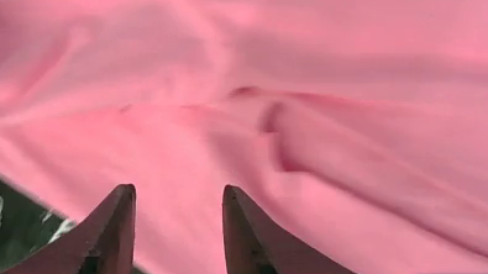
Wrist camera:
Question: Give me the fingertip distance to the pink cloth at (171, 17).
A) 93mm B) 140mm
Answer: B) 140mm

